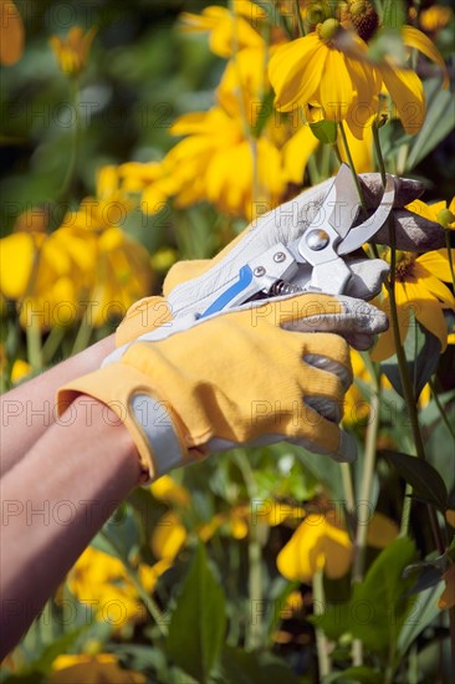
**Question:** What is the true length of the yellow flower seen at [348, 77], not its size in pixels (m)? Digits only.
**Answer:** 0.12

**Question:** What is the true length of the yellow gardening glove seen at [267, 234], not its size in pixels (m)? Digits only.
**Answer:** 0.22

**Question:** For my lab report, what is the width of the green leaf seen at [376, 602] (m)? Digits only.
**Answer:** 0.04

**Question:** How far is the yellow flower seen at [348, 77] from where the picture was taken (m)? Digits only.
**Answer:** 1.25

